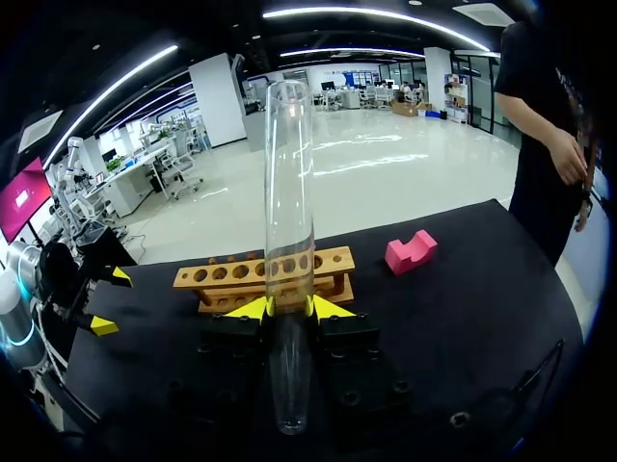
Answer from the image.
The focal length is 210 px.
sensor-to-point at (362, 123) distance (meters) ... 4.1
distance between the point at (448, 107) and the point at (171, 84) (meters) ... 7.9
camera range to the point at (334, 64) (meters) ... 5.1
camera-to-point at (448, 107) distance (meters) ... 3.9
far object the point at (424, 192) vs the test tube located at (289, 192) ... point at (424, 192)
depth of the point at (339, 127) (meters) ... 4.0
